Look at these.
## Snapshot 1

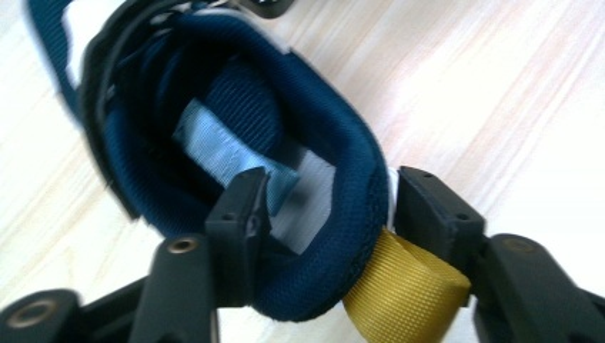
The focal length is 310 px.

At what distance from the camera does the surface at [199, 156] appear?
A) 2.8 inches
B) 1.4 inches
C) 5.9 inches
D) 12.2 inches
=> C
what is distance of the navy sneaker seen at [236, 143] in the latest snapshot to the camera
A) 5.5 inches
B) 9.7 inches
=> A
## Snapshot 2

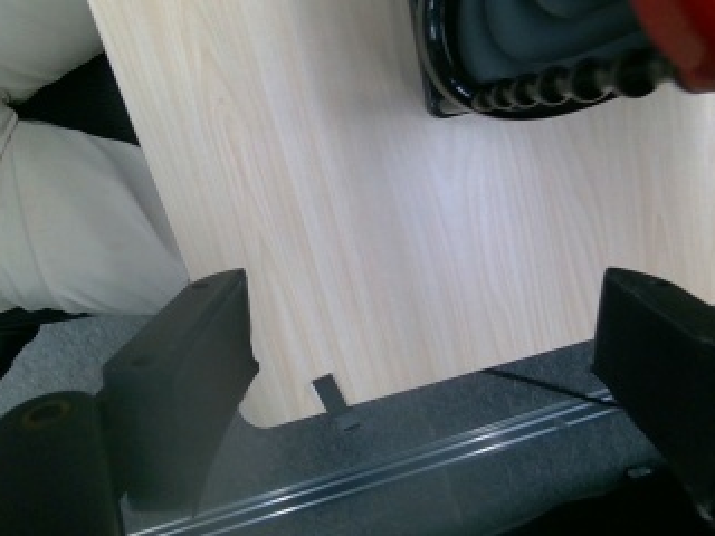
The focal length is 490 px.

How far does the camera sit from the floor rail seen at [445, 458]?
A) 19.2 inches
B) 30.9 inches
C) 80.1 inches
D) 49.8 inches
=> D
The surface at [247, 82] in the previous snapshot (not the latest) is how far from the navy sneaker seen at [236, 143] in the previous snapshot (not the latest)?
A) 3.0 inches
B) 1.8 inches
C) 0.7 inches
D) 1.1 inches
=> D
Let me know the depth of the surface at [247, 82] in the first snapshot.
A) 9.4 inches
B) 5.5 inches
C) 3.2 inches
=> B
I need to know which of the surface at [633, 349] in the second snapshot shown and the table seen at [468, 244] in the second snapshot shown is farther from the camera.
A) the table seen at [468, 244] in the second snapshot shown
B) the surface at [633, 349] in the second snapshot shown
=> A
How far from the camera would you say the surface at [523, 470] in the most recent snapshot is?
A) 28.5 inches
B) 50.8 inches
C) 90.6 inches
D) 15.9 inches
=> B
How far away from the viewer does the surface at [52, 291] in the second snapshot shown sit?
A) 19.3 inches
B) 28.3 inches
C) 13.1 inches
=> A
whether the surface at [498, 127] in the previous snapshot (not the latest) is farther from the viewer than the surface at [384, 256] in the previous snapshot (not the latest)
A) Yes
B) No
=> A
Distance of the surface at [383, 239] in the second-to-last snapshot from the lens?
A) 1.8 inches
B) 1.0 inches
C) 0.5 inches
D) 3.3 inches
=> D
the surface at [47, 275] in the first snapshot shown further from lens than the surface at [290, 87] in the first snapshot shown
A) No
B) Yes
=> B
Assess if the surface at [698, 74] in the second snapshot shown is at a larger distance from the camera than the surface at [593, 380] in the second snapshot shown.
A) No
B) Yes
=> A
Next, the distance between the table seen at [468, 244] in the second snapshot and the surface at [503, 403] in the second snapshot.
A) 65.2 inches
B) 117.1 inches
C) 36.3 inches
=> C
